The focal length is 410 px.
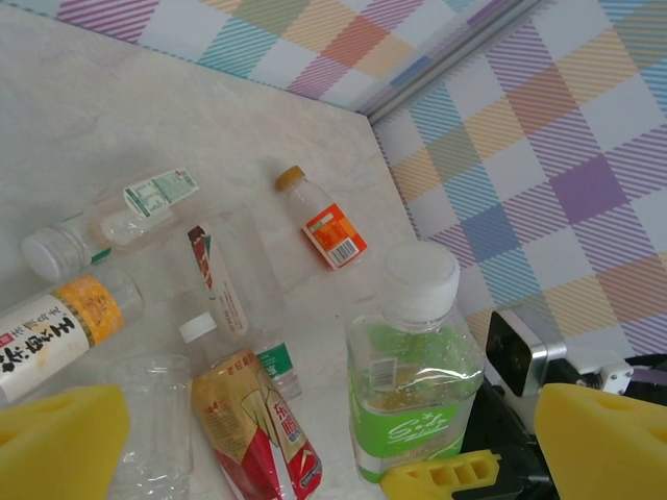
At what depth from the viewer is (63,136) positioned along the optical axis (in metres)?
0.383

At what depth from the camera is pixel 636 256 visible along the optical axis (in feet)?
2.087

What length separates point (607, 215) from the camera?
656 mm

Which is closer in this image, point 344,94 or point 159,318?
point 159,318

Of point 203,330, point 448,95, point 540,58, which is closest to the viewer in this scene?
point 203,330

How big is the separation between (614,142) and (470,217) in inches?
10.15

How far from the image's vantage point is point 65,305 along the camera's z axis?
0.279 meters

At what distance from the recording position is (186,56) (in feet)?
1.821

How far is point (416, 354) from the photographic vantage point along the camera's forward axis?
182mm

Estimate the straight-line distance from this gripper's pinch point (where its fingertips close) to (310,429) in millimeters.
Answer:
395

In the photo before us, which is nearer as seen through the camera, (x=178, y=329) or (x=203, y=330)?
(x=203, y=330)

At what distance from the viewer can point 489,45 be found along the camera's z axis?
0.745m

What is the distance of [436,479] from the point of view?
219mm

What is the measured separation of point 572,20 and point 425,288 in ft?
2.389

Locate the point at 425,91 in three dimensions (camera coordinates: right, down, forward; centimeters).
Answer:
(19.9, -32.6, 82.8)

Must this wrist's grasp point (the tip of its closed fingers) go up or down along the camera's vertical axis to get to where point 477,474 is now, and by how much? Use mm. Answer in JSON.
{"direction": "down", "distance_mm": 87}

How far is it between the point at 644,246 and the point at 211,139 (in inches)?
26.13

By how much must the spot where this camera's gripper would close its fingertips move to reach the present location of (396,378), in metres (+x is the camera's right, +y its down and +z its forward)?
(0.029, 0.021, 0.086)

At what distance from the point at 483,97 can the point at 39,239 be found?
743 millimetres

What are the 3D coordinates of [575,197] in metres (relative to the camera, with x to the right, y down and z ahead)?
(0.417, -0.091, 0.682)

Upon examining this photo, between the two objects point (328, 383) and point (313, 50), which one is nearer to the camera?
point (328, 383)

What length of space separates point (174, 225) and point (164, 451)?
0.216 meters

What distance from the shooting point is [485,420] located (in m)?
0.260

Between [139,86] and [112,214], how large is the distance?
0.691 ft

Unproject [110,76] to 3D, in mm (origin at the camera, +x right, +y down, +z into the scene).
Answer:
(-240, -194, 449)

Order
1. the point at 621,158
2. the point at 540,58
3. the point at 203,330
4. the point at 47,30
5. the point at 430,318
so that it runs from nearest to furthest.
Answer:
the point at 430,318 < the point at 203,330 < the point at 47,30 < the point at 621,158 < the point at 540,58

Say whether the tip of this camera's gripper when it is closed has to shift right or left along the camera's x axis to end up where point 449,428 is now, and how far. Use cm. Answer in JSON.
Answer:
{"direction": "right", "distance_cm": 5.8}
